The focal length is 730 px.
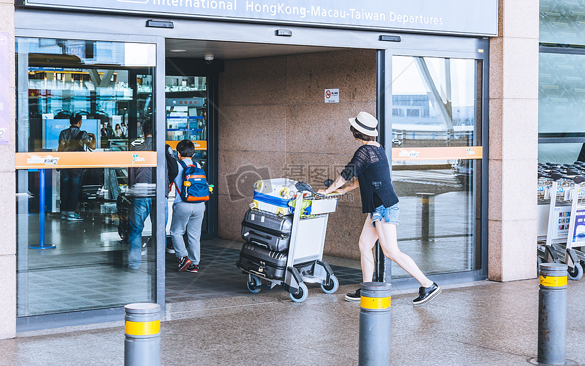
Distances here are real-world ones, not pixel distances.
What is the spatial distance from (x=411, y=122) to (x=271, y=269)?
2333 millimetres

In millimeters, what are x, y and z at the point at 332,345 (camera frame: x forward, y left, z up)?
(5816, -316, -1288)

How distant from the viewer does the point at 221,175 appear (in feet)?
39.1

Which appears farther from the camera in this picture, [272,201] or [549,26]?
[549,26]

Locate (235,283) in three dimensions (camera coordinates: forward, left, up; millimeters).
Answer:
(8445, 655, -1157)

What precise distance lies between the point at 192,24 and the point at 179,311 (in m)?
2.71

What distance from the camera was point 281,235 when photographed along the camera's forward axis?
7445 millimetres

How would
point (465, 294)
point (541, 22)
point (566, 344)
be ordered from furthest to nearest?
point (541, 22), point (465, 294), point (566, 344)

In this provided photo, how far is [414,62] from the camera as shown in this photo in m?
8.20

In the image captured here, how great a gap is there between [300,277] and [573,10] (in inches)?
230

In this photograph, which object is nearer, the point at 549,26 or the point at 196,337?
the point at 196,337

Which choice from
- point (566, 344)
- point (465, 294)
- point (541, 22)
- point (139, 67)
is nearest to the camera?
point (566, 344)

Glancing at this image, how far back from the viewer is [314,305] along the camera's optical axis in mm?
7262

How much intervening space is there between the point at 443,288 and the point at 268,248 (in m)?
2.12

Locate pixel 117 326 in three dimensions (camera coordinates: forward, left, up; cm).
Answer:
(637, 152, -125)

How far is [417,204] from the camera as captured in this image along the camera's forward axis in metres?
8.60

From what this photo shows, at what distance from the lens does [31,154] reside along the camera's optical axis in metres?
6.09

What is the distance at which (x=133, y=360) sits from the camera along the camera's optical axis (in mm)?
3650

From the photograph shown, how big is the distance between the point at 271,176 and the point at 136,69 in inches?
184

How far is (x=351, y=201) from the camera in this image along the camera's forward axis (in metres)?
9.87

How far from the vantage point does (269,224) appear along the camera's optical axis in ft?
24.6

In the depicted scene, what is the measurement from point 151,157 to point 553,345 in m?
3.74

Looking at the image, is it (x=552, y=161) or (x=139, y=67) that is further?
(x=552, y=161)
